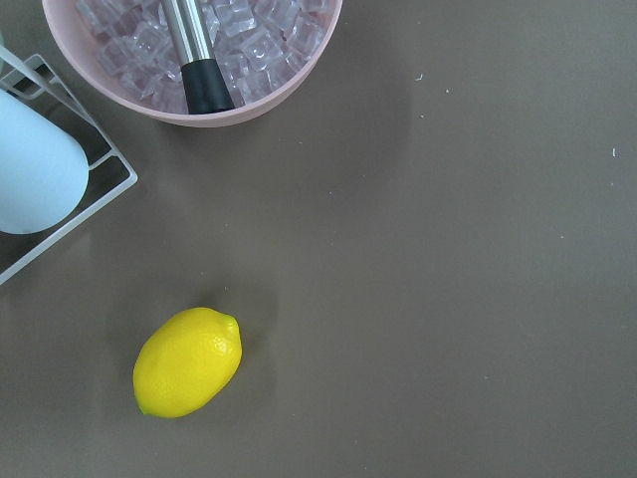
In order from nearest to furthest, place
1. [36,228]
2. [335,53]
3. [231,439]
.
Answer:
[36,228]
[231,439]
[335,53]

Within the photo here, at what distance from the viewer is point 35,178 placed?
26.3cm

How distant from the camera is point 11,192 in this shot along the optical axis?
25.6 cm

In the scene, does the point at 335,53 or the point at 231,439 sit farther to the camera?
the point at 335,53

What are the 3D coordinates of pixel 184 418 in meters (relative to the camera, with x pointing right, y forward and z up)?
(-0.108, 0.372, -0.142)

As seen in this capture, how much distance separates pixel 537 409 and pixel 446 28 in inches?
13.23

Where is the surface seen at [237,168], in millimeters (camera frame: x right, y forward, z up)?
(-69, 389, 61)

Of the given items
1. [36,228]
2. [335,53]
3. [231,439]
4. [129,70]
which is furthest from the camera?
[335,53]

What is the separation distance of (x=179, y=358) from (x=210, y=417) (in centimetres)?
8.1

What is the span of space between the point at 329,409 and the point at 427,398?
81 mm

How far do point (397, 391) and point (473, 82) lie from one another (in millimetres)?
273

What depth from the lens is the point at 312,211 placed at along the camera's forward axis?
389 mm

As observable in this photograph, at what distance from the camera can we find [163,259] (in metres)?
0.381

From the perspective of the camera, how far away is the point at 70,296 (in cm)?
37.5

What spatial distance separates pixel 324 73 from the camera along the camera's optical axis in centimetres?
39.9

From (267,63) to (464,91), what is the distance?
17.8 centimetres

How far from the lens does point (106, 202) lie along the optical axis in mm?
379

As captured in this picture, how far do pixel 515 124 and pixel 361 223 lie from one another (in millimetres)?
160

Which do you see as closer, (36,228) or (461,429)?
(36,228)

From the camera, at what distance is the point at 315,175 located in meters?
0.391

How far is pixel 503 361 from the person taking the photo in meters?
0.388

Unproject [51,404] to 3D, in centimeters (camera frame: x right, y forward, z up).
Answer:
(-21.3, 36.7, -13.0)

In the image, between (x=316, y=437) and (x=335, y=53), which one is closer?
(x=316, y=437)
